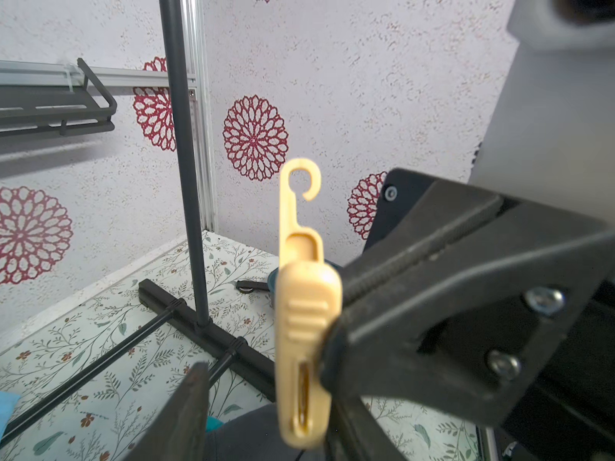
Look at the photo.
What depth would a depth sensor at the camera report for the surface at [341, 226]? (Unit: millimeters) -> It's roughly 683 mm from the lens.
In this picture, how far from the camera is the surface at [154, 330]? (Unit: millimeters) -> I'd estimate 452 mm.
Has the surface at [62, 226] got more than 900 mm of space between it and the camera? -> Nope
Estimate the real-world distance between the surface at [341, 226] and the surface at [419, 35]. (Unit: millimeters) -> roughly 385 mm
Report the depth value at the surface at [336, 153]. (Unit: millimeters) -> The surface at [336, 153] sits about 614 mm away.
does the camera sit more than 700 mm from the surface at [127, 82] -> Nope
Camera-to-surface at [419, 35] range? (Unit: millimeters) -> Roughly 481 mm.
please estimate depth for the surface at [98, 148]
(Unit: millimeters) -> 467 mm from the camera.
